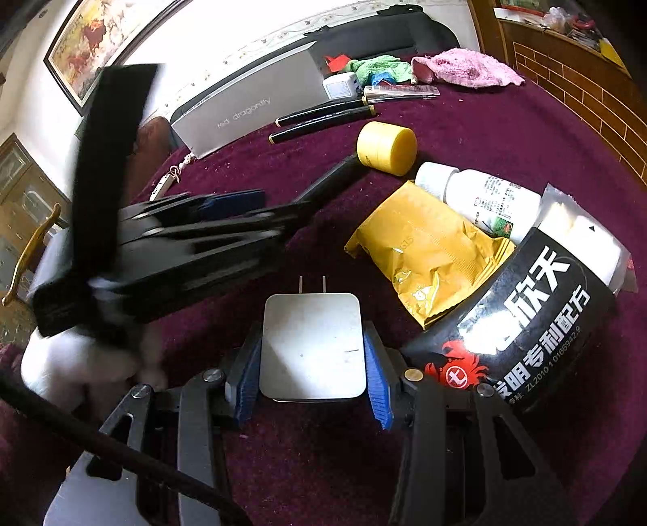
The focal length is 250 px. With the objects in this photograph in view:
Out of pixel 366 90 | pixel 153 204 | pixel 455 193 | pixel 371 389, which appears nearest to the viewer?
pixel 371 389

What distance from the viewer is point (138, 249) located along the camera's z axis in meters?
0.084

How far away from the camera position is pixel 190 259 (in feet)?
0.279

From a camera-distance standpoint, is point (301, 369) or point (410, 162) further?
point (410, 162)

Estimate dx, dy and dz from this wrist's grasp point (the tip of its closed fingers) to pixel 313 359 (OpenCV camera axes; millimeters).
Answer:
(0, 1, -32)

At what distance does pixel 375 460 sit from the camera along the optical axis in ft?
0.277

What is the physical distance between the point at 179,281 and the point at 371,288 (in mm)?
98

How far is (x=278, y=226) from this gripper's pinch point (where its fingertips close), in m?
0.064

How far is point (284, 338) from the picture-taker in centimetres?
10.3

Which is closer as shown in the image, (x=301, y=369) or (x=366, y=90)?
(x=301, y=369)

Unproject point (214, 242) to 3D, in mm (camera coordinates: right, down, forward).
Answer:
(-41, -10, 101)

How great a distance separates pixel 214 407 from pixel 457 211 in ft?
0.459

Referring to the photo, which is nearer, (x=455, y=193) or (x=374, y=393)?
(x=374, y=393)

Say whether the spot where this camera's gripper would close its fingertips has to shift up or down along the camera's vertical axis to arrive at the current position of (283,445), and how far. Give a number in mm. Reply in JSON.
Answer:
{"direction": "down", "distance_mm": 56}

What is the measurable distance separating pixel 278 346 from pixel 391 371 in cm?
4.8

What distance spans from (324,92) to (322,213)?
24.8 centimetres

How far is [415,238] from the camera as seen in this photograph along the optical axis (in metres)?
0.112

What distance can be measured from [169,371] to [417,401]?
0.600 ft

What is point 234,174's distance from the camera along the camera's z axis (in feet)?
0.990

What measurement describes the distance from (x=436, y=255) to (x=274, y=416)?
0.116 m

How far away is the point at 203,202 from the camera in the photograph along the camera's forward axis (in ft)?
0.549

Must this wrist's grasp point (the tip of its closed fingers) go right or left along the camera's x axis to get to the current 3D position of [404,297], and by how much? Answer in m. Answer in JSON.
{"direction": "right", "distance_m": 0.043}

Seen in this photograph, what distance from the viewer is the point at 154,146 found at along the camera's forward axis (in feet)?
4.277

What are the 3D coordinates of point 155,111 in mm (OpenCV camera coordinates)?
(-1173, -1175, 1343)

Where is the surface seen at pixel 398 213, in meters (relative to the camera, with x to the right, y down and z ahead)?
(0.046, -0.028, 0.125)

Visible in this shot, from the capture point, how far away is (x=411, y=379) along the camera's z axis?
0.071 m

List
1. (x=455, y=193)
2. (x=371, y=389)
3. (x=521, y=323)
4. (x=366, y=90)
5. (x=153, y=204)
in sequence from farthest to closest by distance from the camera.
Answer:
(x=366, y=90), (x=153, y=204), (x=455, y=193), (x=371, y=389), (x=521, y=323)
